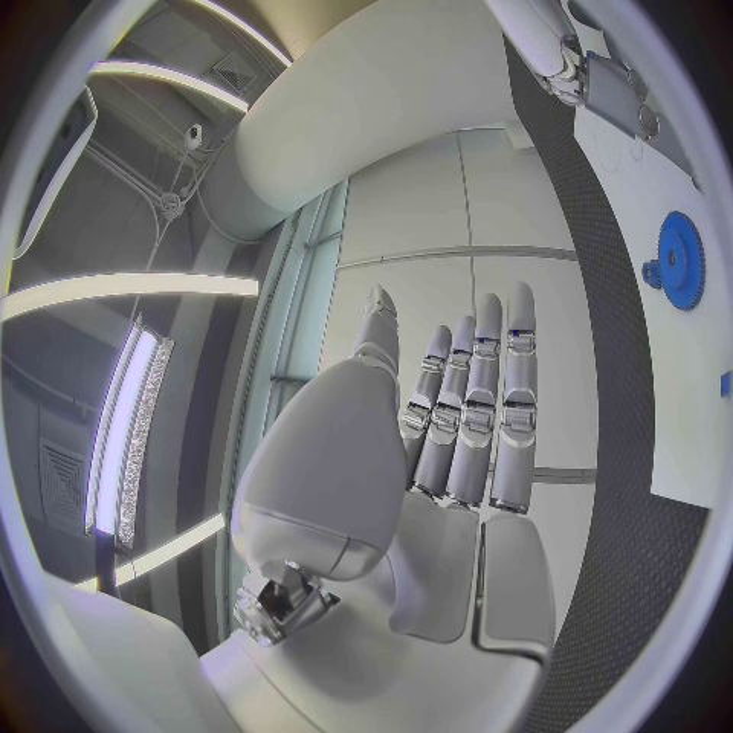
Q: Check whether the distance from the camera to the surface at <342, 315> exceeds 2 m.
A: No.
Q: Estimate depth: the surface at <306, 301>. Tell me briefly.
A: The range from the camera to the surface at <306, 301> is 1.94 m.
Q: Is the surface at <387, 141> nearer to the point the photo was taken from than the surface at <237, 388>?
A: Yes.
